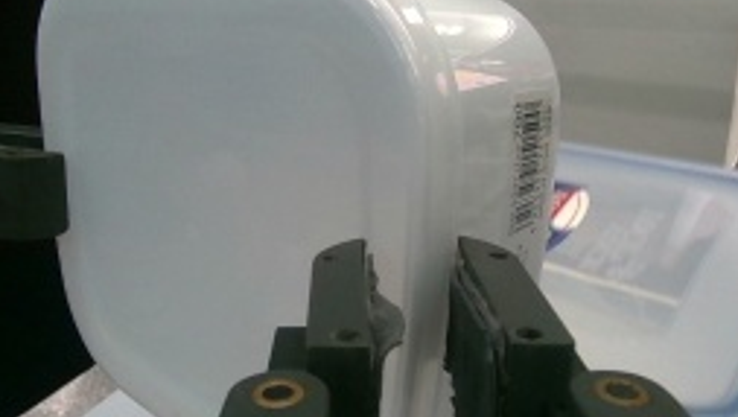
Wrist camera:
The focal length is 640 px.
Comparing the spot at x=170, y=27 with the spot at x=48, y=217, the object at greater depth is the spot at x=48, y=217.
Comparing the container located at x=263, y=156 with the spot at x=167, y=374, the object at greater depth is the spot at x=167, y=374.
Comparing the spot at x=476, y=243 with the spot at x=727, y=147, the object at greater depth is the spot at x=727, y=147.
